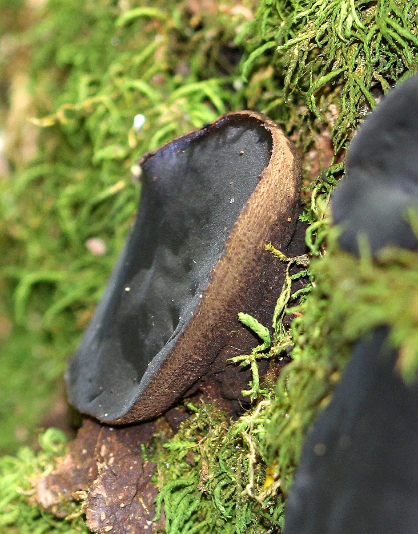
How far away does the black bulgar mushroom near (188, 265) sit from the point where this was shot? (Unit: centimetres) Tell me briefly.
Roughly 8.8 cm.

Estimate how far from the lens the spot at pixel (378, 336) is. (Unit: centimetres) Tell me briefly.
Somewhere near 6.7 cm.

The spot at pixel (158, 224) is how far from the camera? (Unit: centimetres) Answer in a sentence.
The camera is 9.5 cm from the spot at pixel (158, 224).

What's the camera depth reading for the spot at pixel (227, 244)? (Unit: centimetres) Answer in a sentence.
The depth is 8.2 cm.

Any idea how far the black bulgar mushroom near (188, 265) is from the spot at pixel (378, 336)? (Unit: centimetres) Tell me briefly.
Best guess: 2.8 cm.

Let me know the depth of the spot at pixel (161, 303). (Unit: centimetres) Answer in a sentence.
It's roughly 9.0 cm from the lens.

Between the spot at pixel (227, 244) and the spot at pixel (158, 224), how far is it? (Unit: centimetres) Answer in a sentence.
They're about 1.5 cm apart.

